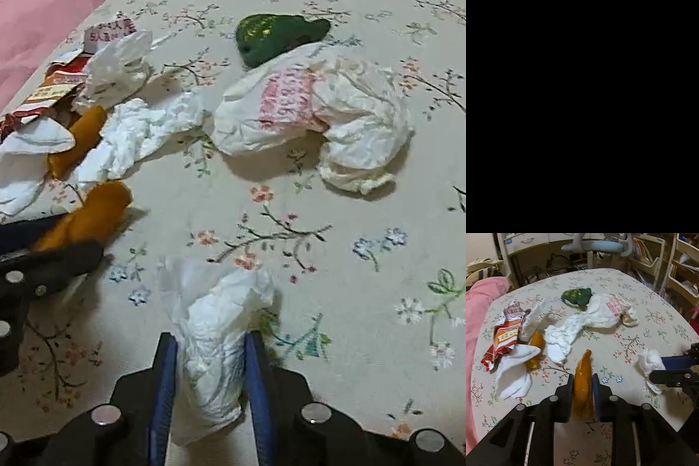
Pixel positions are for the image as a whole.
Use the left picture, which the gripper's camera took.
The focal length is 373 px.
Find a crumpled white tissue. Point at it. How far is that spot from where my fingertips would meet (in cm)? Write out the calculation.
Where the fingertips would meet: pixel (213, 358), depth ≈ 12.9 cm
Crumpled white tissue: pixel (214, 332), depth ≈ 11.8 cm
Ahead = object depth − fingertip depth = 11.8 − 12.9 = -1.1 cm
Right of the fingertips ≈ 0.0 cm
Down from the fingertips ≈ -1.2 cm
Total distance = √(ahead² + right² + down²) = √((-1.1)² + 0.0² + (-1.2)²) = 1.6 cm
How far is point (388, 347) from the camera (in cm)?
11.7
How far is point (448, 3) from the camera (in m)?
0.203
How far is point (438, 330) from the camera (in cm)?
11.3
